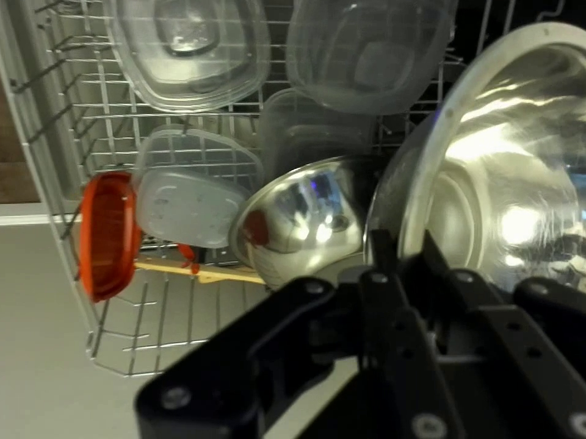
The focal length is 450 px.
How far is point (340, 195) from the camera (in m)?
0.567
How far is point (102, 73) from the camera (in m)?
0.550
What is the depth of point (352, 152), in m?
0.592
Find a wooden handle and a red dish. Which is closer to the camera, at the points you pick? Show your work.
Wooden handle: at (196, 270), depth ≈ 65.6 cm
Red dish: at (107, 235), depth ≈ 56.7 cm
Compare the depths: 56.7 < 65.6
Closer to the camera: red dish
